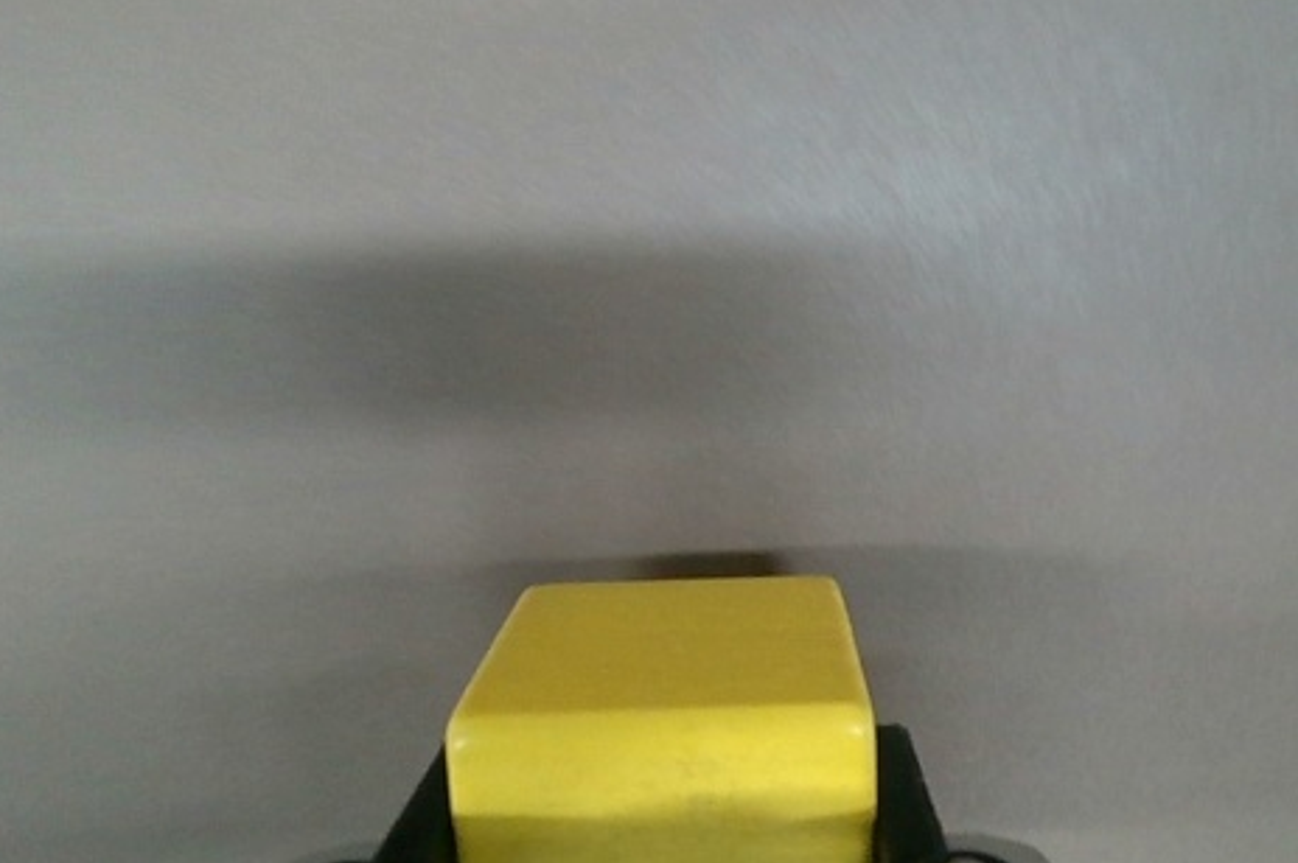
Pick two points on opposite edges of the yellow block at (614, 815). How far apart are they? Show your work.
Actual size ≈ 4.9 cm
Endpoints: (455, 815), (873, 815)
Size in the image = 873 - 455 = 418 px
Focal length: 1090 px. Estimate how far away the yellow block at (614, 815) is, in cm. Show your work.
Distance from the camera = focal length · actual size / size in the image = 1090 · 4.9 / 418 = 12.8 cm
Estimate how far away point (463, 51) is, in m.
0.183
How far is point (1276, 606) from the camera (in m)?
0.195
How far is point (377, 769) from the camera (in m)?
0.196
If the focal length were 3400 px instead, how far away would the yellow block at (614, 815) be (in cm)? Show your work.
Distance from the camera = focal length · actual size / size in the image = 3400 · 4.9 / 418 = 39.9 cm
